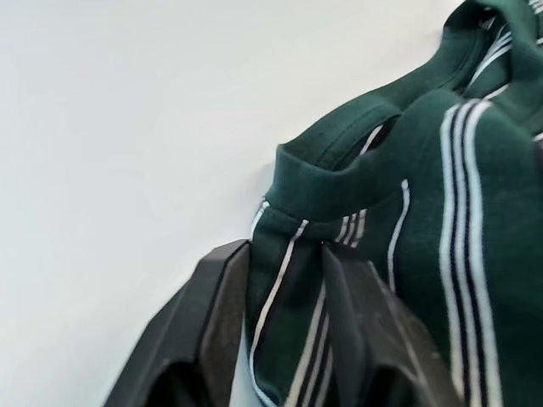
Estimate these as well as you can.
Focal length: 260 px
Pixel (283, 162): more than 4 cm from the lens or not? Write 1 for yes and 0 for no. 1
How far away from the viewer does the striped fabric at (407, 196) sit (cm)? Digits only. 9.3
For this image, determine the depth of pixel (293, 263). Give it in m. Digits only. 0.093
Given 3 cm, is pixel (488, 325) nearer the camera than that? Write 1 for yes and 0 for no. 0
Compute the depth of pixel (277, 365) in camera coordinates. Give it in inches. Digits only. 3.2
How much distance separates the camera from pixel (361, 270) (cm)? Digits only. 6.7
